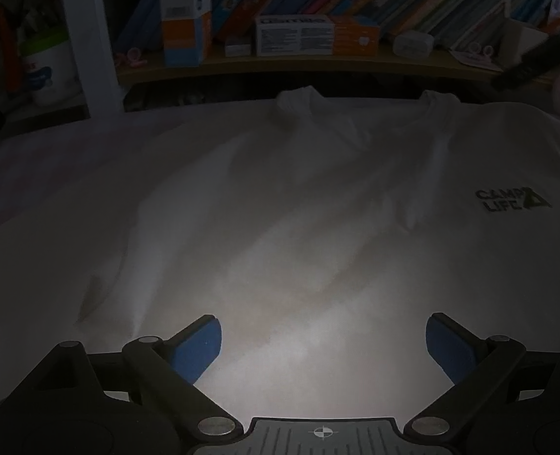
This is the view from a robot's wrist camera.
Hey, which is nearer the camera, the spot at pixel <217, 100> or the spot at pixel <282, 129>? The spot at pixel <282, 129>.
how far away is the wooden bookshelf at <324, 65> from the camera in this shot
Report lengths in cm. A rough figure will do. ~39 cm.
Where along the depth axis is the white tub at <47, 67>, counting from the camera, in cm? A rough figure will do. ~38 cm.
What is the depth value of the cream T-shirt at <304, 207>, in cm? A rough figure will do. ~26 cm.
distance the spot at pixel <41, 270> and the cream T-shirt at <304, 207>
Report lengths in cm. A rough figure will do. ~20 cm.
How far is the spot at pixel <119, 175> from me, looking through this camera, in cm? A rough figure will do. ~30 cm.
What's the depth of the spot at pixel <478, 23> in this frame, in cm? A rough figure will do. ~40 cm.
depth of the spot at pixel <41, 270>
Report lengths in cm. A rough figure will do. ~23 cm.
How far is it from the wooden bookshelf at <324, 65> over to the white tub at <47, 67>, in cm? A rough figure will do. ~36 cm.
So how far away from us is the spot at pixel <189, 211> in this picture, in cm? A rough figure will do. ~26 cm.
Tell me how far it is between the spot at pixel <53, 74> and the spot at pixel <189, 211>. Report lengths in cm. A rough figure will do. ~33 cm.
